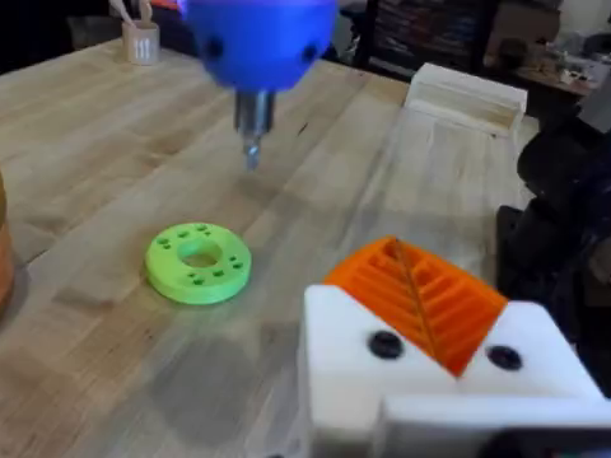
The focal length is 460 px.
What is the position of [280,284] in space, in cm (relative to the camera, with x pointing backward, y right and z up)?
(-41.1, -2.2, -4.9)

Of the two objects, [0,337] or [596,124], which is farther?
[596,124]

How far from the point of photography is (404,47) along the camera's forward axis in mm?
1730

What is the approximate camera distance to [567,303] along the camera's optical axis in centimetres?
44.8

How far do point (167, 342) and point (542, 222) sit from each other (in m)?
0.357

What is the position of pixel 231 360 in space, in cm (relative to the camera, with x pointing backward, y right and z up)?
(-33.5, -5.5, -9.6)

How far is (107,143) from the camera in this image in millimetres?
546

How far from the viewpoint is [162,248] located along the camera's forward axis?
1.267 feet

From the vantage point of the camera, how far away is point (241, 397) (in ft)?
1.027

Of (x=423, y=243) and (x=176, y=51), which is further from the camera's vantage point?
(x=176, y=51)

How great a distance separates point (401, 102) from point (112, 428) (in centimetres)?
72.0

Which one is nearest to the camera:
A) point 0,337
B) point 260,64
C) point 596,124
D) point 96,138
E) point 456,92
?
point 260,64

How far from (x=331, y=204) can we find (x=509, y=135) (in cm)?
42.4

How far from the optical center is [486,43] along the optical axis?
5.453ft

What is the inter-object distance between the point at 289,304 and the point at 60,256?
20.0 centimetres

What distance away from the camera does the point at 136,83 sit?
0.701 m

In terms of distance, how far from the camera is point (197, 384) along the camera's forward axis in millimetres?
313

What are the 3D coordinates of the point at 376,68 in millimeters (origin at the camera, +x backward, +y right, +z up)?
(-1752, 261, 600)

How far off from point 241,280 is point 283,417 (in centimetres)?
11.9

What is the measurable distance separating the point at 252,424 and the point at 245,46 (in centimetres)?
25.1

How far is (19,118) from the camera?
557 millimetres

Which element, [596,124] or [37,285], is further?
[596,124]

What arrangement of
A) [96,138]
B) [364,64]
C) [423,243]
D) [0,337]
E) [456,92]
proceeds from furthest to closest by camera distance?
[364,64] → [456,92] → [96,138] → [423,243] → [0,337]
